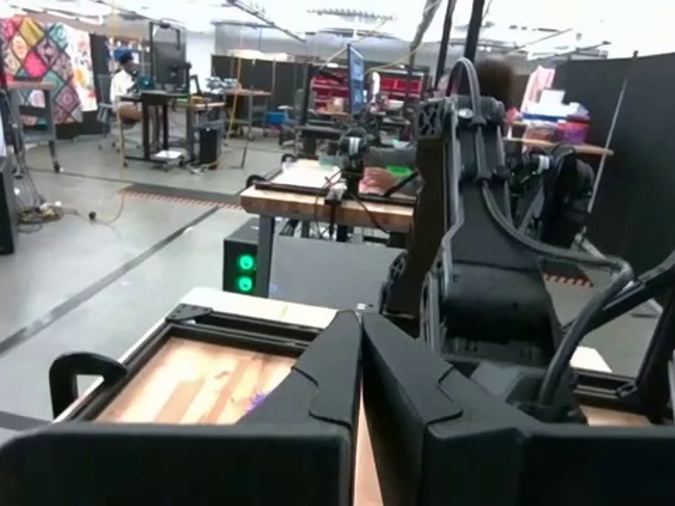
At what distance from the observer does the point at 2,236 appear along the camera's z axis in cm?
303.1

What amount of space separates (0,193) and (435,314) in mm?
3561

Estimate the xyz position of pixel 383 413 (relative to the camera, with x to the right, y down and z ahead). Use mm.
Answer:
(8, 29, 82)

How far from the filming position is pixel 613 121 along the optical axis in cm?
371.2

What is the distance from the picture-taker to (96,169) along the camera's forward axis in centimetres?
539.2

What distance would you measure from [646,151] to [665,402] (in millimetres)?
3286

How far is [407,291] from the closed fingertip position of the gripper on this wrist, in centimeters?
53.6

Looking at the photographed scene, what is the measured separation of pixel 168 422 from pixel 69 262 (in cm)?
298.0

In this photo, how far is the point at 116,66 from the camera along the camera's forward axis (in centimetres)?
533.9

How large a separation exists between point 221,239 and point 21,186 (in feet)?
6.590

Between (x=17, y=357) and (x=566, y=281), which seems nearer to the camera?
(x=17, y=357)

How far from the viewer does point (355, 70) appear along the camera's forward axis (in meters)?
2.755

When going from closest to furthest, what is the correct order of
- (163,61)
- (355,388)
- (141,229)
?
1. (355,388)
2. (141,229)
3. (163,61)

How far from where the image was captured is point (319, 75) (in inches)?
152.54

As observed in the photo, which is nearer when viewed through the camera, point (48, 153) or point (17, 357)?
point (17, 357)

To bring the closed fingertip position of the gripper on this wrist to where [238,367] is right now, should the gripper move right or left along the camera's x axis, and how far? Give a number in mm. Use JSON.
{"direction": "left", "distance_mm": 154}

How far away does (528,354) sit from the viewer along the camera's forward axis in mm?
259

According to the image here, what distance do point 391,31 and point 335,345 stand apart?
5.615 m

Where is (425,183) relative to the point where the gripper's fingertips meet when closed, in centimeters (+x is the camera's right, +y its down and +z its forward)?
(9.6, -10.1, 42.6)

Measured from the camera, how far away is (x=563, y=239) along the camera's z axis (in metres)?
1.825

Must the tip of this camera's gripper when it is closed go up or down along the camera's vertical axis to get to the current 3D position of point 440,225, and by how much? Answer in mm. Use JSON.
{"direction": "up", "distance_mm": 53}

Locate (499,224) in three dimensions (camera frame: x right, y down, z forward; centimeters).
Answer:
(11.1, -2.0, 31.6)

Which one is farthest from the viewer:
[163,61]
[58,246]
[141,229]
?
[163,61]

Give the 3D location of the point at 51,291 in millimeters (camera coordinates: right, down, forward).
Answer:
(-1708, 231, 2638)

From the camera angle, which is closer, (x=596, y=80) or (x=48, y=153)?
(x=596, y=80)

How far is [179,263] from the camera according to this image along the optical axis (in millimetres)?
3196

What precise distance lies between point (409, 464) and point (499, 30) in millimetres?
5641
